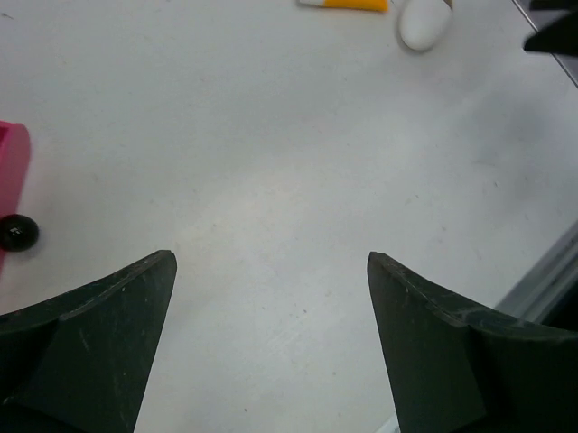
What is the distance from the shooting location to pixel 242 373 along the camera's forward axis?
1.048ft

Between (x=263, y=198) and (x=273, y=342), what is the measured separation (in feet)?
0.455

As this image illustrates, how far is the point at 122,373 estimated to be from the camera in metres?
0.104

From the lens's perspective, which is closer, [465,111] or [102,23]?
[102,23]

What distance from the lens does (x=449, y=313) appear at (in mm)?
82

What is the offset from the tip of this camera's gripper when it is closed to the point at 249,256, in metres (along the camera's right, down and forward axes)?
(-0.026, 0.019, 0.193)

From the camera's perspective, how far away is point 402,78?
43.1 centimetres

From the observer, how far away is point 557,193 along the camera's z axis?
457mm

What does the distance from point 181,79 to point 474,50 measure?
38.7 centimetres

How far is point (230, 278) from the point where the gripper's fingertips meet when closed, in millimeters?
193

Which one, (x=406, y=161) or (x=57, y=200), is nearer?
(x=57, y=200)

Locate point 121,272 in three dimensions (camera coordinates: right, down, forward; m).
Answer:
(-0.053, 0.017, 0.116)

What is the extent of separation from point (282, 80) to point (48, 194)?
256 mm

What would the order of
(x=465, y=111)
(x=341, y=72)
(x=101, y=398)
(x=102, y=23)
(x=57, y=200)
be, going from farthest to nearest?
(x=465, y=111) > (x=341, y=72) > (x=102, y=23) > (x=57, y=200) > (x=101, y=398)

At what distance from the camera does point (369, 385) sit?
1.136 feet

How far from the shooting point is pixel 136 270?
0.118 m

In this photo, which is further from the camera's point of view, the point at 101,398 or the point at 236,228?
the point at 236,228

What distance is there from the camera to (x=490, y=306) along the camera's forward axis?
15.70 inches

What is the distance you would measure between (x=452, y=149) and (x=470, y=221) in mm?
90

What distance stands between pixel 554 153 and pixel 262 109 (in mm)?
398

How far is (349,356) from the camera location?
34.7cm

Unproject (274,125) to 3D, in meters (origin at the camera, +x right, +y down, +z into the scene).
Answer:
(-0.009, -0.100, 0.376)

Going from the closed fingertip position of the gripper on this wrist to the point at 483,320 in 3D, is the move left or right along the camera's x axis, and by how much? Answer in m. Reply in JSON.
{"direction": "right", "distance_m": 0.049}

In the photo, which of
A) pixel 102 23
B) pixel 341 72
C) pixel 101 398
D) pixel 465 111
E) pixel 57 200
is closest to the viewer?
pixel 101 398

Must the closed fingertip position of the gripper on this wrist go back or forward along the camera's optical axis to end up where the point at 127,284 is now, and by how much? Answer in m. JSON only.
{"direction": "back", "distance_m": 0.042}

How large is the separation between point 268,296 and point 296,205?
9.6 centimetres

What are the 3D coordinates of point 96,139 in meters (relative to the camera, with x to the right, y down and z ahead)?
(-0.173, -0.075, 0.328)
